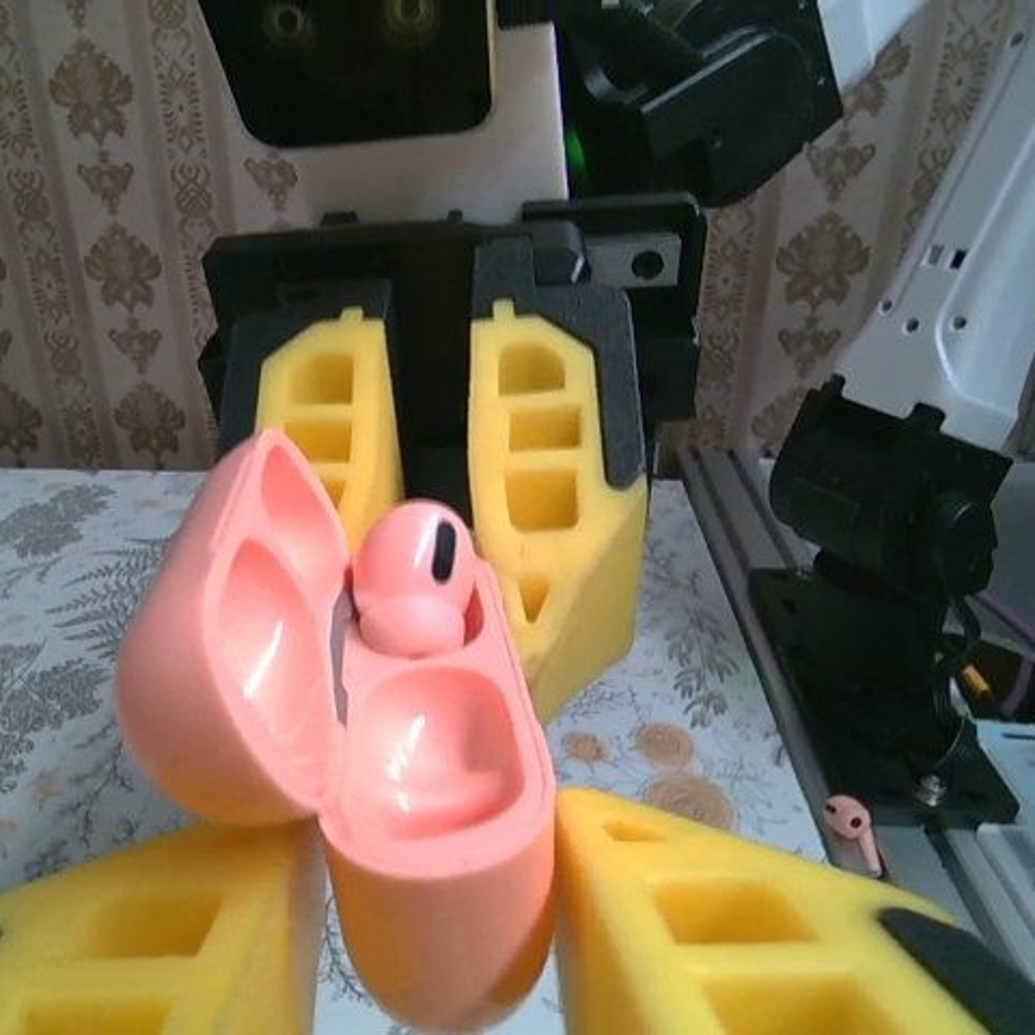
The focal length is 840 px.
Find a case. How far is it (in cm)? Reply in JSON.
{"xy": [471, 803], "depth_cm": 7.7}
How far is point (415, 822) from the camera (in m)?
0.076
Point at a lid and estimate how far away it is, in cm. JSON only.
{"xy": [227, 678], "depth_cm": 6.2}
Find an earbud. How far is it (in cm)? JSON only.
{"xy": [415, 572], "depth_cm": 9.8}
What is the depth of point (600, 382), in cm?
12.8
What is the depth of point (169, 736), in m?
0.062
